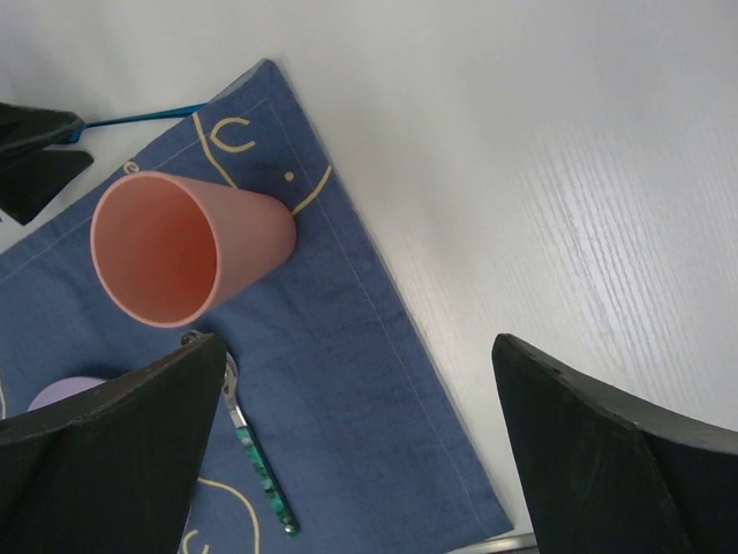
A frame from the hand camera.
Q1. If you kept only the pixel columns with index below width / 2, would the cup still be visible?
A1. yes

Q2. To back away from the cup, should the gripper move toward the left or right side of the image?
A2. right

